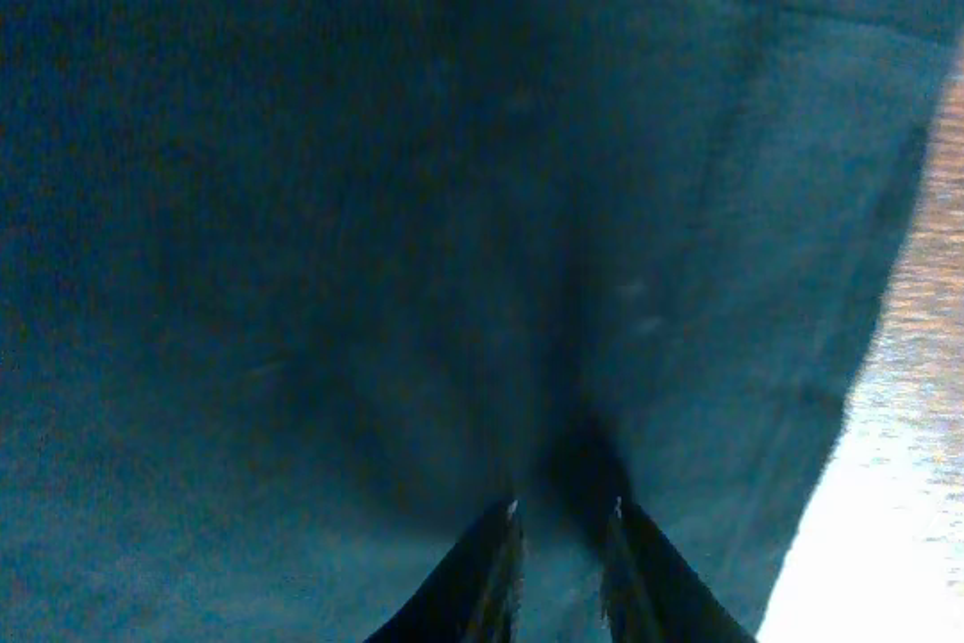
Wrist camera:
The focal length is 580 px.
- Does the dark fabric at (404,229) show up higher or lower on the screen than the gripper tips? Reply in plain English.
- In the photo, the dark fabric at (404,229) appears higher than the gripper tips.
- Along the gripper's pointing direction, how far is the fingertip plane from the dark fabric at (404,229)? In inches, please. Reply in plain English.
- Looks like 0.6 inches.
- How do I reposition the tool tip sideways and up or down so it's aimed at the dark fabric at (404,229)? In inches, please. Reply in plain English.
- That's 1.0 inches left and 1.8 inches up.
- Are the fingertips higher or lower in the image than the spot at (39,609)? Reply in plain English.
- In the image, the fingertips appear higher than the spot at (39,609).
